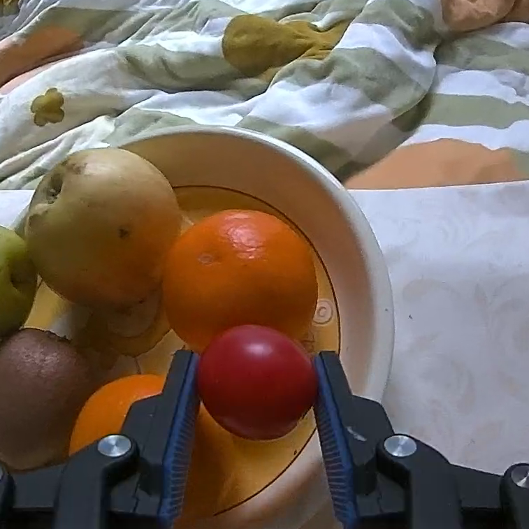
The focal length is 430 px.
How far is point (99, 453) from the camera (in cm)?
7.1
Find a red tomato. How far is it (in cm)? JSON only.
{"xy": [256, 383], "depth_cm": 9.9}
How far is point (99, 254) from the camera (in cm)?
16.1
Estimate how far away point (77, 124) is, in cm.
60.0
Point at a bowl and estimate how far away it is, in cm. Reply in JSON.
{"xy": [375, 270], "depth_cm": 14.7}
